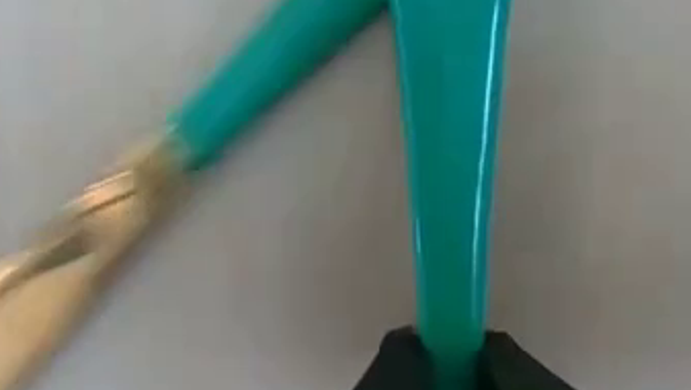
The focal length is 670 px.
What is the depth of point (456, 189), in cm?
9.4
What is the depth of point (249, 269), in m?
0.112
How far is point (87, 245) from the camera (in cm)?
11.2
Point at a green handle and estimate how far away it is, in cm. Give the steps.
Pixel: (331, 3)
Edge pixels: (265, 18), (316, 65)
Span in pixels = √((316 - 265)² + (65 - 18)²) = 69 px
Actual span ≈ 1.0 cm
Depth = focal length × actual span / span in pixels = 670 × 1.0 / 69 = 9.7 cm
